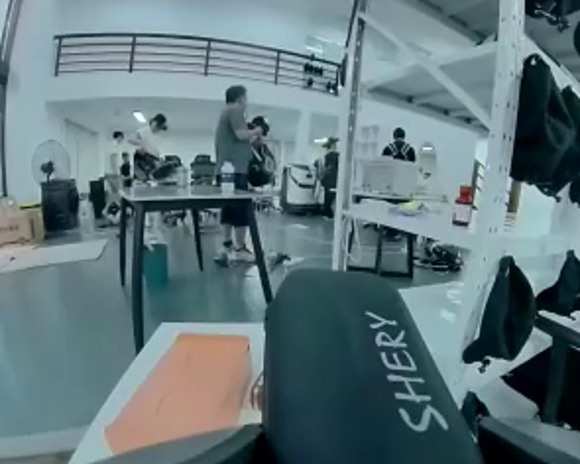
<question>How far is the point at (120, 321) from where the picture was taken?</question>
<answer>I'd estimate 1.790 m.</answer>
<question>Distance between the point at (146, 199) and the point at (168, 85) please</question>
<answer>Estimated: 4.415 m.</answer>
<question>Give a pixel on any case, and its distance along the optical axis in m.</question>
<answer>(366, 455), 0.067 m</answer>
